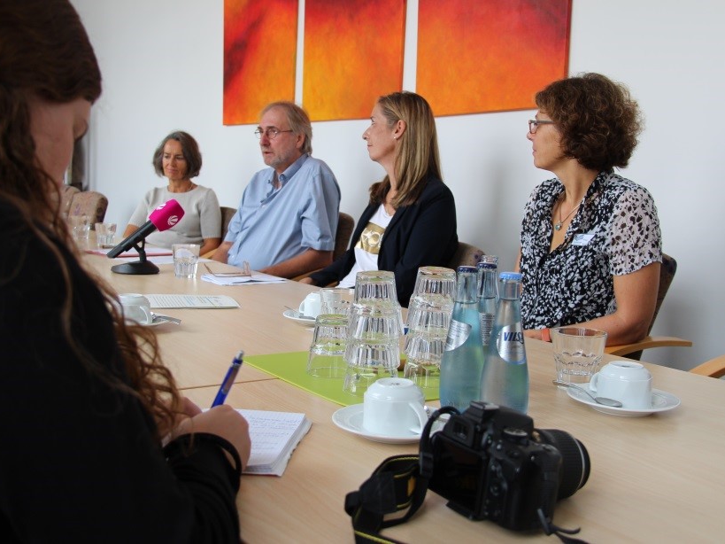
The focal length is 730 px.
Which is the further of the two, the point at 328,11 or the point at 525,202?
the point at 328,11

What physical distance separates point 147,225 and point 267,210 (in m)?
1.17

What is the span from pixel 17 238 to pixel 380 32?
330cm

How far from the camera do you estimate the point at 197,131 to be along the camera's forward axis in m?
5.29

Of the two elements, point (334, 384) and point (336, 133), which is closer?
point (334, 384)

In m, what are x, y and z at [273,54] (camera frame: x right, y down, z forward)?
(-0.54, -1.31, 4.43)

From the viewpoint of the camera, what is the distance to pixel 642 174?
105 inches

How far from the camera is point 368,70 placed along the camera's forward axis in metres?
3.70

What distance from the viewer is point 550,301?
7.60ft

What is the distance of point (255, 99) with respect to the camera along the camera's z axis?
4.59 meters

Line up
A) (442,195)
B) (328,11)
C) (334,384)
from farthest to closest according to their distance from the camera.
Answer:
(328,11) → (442,195) → (334,384)

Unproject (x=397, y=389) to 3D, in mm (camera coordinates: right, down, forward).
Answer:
(48, 160, 1002)

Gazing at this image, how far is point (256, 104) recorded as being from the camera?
4.59m

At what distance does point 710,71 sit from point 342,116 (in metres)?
1.96

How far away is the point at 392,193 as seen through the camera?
3.09 meters

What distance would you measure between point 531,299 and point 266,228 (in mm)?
1696

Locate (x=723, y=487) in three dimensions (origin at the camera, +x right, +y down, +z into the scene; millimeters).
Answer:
(449, 268, 919)

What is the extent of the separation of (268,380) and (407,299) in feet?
4.89

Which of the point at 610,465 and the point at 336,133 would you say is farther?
the point at 336,133

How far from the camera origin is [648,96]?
8.57 feet

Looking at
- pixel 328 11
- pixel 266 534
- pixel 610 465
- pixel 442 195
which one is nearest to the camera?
pixel 266 534

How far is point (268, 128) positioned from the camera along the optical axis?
366 centimetres

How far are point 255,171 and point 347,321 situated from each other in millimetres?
3426
